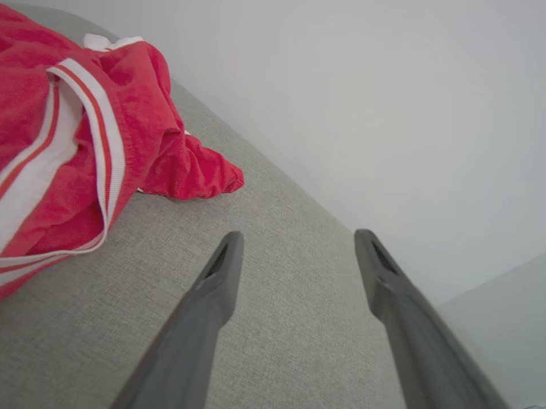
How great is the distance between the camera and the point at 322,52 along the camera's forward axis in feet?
1.52

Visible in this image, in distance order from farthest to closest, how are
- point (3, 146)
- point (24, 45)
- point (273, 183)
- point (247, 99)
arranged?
point (247, 99) > point (273, 183) > point (24, 45) > point (3, 146)

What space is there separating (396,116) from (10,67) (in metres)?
0.52

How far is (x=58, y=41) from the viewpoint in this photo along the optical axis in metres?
0.24

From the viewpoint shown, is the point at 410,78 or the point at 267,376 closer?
the point at 267,376

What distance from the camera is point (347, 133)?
0.53 m

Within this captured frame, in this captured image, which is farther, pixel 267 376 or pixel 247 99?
pixel 247 99

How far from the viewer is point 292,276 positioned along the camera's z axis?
286mm

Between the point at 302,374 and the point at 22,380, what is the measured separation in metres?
0.17

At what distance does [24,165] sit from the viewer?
16.0cm

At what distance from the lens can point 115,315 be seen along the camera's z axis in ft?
0.57

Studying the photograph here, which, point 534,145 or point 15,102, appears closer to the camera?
point 15,102

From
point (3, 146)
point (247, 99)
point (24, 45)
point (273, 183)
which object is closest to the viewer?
point (3, 146)

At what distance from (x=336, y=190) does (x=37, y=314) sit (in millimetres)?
531

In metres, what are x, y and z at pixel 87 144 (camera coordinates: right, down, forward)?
(-0.117, -0.039, 0.185)

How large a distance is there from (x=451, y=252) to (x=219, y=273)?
746mm

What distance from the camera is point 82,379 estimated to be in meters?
0.15

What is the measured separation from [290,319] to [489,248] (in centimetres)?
64.9

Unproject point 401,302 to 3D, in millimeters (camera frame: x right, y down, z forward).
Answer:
(33, 25, 69)

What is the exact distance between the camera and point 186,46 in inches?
19.31

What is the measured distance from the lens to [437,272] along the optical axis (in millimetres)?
702

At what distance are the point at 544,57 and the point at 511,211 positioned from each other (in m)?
0.33

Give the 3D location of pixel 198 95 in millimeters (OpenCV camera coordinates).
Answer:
(-140, -206, 532)
